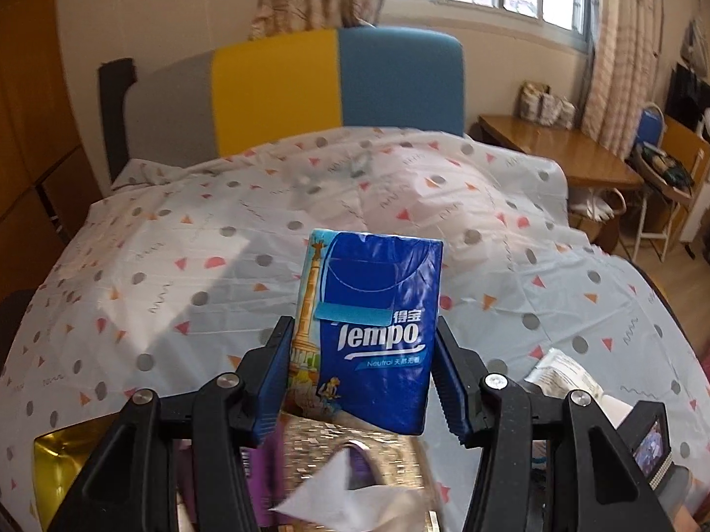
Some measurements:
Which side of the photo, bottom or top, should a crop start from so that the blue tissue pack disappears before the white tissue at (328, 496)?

Top.

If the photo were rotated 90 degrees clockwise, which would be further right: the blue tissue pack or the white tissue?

The blue tissue pack.

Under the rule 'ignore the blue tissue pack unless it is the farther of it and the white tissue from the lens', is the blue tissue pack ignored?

Yes.

